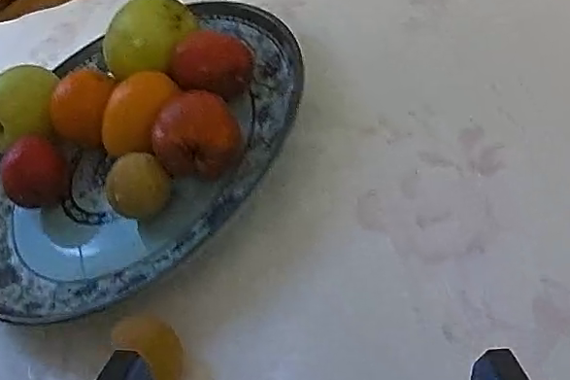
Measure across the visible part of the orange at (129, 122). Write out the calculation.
Actual size: about 3.7 cm
Endpoints: (114, 156), (154, 71)
Size in pixels = sqrt((154 - 114)^2 + (156 - 71)^2) = 94 px
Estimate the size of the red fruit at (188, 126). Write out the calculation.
Actual size: about 3.2 cm
Endpoints: (168, 103), (225, 170)
Size in pixels = sqrt((225 - 168)^2 + (170 - 103)^2) = 88 px
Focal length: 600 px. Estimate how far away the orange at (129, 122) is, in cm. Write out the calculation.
Distance = focal length * actual size / size in pixels = 600 * 3.7 / 94 = 23.6 cm
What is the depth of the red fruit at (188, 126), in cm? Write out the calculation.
Distance = focal length * actual size / size in pixels = 600 * 3.2 / 88 = 21.8 cm
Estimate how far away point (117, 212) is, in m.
0.229
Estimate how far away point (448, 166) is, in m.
0.195
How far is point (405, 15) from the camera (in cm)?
25.3
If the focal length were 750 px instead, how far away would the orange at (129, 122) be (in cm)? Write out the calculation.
Distance = focal length * actual size / size in pixels = 750 * 3.7 / 94 = 29.5 cm
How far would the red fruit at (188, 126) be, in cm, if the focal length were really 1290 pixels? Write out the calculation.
Distance = focal length * actual size / size in pixels = 1290 * 3.2 / 88 = 46.9 cm
